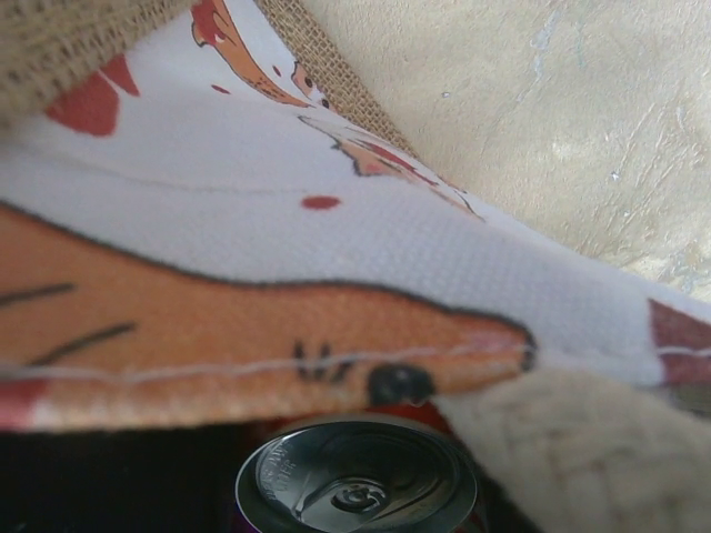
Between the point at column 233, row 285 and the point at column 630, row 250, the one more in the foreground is the point at column 233, row 285.
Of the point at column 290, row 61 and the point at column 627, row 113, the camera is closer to the point at column 290, row 61.
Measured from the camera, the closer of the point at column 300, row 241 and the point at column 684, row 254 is the point at column 300, row 241.
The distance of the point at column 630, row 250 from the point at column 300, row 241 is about 188 mm.
